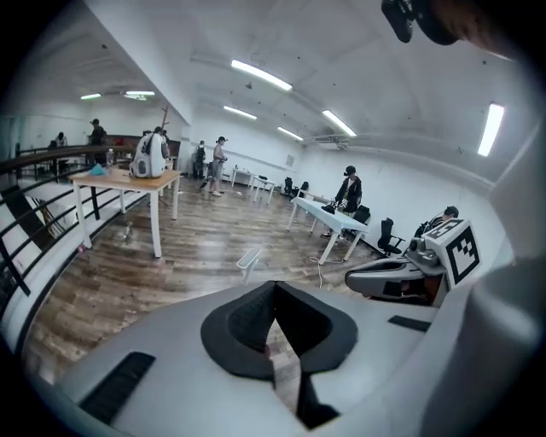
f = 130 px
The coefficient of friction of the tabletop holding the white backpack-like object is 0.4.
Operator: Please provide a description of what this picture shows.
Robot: A wide-angle view from a gripper-mounted camera shows a bright indoor workspace with several people, tables, chairs and ceiling lights.
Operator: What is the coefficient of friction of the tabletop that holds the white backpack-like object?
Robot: 0.4
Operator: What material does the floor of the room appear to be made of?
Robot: Wood or wood-look planks
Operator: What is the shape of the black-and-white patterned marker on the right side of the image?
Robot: Square
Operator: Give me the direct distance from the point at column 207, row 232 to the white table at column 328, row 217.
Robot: Best guess: 1.83 m.
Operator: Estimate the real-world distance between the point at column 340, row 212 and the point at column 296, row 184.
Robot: Around 5.38 m.
